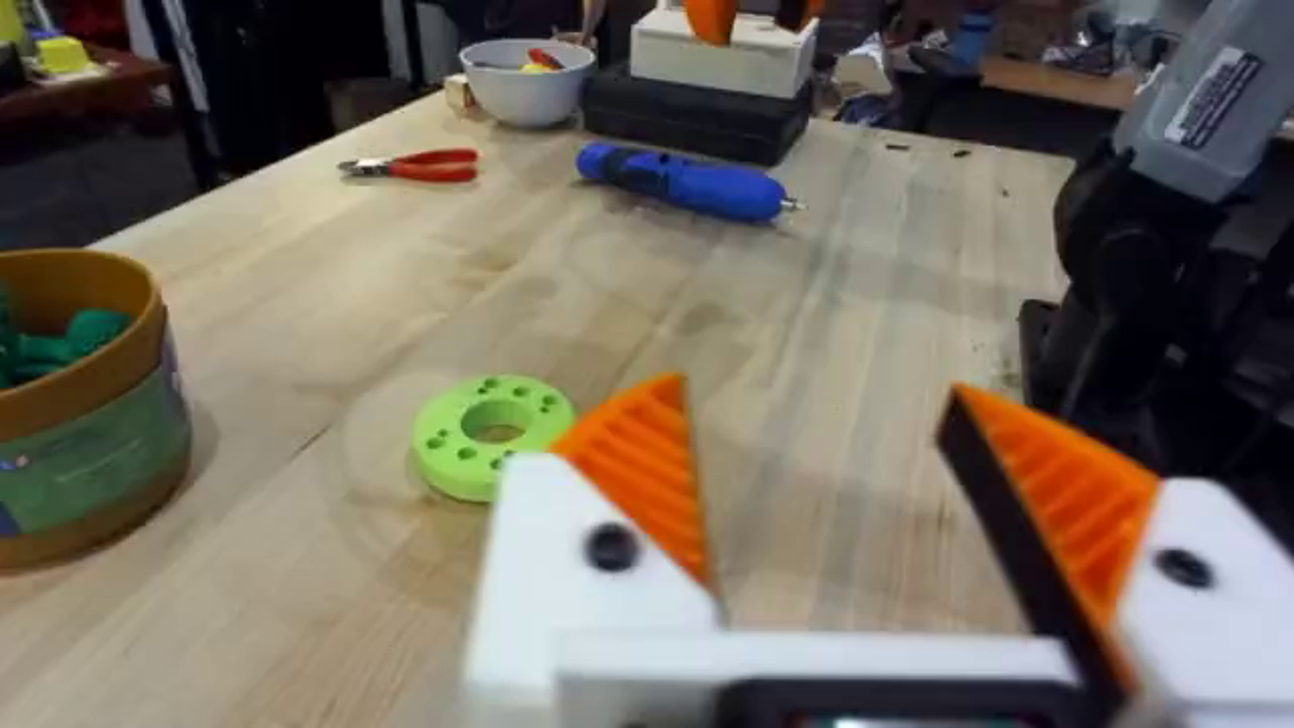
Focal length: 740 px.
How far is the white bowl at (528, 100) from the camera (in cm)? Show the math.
True size ≈ 12.4 cm
Edge pixels: (470, 82), (583, 82)
Size in pixels = 583 - 470 = 113 px
Depth = focal length × true size / size in pixels = 740 × 12.4 / 113 = 81.2 cm
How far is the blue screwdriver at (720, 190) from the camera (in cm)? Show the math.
True size ≈ 21.6 cm
Edge pixels: (576, 161), (798, 206)
Size in pixels = √((798 - 576)² + (206 - 161)²) = 227 px
Depth = focal length × true size / size in pixels = 740 × 21.6 / 227 = 70.4 cm
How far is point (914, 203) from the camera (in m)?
0.723
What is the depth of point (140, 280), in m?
0.369
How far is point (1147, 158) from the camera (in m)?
0.357
